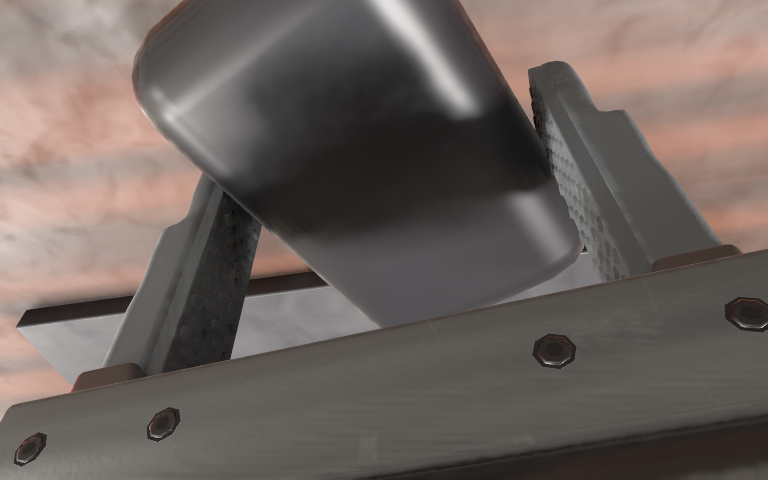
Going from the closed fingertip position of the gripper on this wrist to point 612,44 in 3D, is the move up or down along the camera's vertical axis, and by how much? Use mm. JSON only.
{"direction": "up", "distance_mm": 74}

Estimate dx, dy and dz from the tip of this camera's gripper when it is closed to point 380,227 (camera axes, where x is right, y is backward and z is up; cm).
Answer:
(-0.1, 1.8, -2.5)

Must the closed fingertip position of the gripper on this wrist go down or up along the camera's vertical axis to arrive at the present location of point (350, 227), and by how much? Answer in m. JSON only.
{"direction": "down", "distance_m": 0.025}

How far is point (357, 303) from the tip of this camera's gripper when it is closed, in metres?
0.05

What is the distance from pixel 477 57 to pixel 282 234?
0.207ft

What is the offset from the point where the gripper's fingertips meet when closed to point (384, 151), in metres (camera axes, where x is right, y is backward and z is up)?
(0.000, 0.033, -0.008)

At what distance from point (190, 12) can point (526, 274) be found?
0.332 ft

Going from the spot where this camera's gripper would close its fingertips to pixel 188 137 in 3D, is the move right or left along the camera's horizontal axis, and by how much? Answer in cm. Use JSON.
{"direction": "left", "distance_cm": 4.3}

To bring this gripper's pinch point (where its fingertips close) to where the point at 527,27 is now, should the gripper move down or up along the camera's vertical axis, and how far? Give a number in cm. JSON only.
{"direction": "up", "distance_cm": 8.0}

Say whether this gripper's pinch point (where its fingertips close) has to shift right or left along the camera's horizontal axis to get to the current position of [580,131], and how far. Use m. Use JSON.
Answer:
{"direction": "right", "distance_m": 0.040}

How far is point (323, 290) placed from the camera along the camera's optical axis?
0.37 m

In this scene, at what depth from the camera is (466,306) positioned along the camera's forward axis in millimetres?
155

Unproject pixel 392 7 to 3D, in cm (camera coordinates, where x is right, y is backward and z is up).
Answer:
(0.2, -10.0, 4.3)

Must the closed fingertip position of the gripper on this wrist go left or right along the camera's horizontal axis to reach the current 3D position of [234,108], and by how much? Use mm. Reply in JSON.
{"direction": "left", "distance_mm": 31}

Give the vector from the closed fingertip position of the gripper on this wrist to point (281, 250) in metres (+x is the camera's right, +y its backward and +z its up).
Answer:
(-0.071, -0.219, -0.035)

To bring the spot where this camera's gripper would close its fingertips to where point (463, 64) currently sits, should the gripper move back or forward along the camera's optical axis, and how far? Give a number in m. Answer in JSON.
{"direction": "back", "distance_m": 0.041}

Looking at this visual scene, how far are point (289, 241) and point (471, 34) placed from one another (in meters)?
0.07

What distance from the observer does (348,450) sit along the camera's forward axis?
0.198 ft

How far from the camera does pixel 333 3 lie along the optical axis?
99 millimetres

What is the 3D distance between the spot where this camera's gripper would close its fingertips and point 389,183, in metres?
0.03
